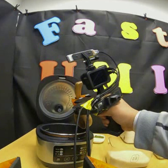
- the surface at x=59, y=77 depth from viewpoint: 56.9 cm
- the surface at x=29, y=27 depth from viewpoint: 117.0 cm
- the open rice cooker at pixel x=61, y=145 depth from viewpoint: 38.4 cm
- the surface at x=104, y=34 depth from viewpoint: 121.5 cm
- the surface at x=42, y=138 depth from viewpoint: 39.5 cm
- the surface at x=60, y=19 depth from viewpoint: 121.4 cm
